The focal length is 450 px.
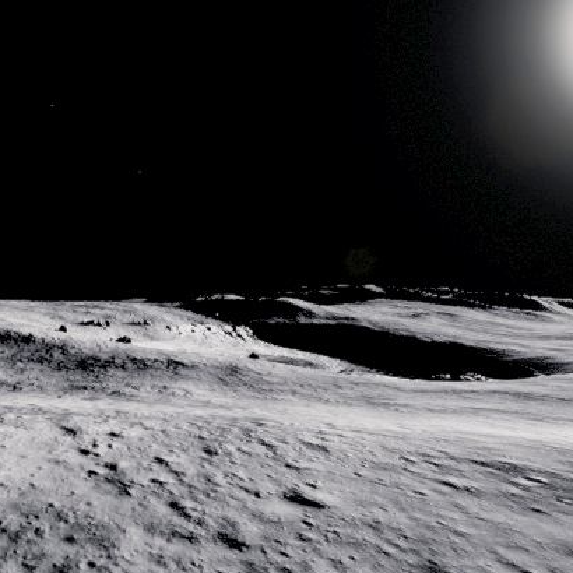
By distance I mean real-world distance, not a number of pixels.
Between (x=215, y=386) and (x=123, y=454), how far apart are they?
38.5 metres

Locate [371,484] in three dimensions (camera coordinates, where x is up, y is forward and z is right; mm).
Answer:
(-6788, 14576, 2861)

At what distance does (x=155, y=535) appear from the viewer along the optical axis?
10477 mm

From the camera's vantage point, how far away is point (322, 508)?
490 inches

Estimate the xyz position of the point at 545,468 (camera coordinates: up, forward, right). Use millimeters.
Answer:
(-7403, 17281, 10347)

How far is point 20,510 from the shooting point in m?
11.3

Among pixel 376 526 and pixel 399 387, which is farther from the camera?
pixel 399 387

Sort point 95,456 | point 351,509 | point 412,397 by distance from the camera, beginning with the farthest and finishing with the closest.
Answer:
point 412,397 → point 95,456 → point 351,509

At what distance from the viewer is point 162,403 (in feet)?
132

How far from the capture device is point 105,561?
937 cm

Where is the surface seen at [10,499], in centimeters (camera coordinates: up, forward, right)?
(-596, 1182, -761)

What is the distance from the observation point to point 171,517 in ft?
37.4

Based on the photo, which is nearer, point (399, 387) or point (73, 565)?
point (73, 565)

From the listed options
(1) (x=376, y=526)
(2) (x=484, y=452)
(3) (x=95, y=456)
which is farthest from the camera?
(2) (x=484, y=452)

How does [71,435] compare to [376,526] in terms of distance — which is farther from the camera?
[71,435]

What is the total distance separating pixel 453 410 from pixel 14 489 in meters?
37.7

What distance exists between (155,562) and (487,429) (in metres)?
25.1

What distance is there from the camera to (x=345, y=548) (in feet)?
34.0

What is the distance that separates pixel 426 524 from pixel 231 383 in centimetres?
4615

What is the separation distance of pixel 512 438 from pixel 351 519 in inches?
672

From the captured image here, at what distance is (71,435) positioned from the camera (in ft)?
59.8

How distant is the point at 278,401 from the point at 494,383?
36.2 m

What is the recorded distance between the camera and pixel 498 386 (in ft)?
197
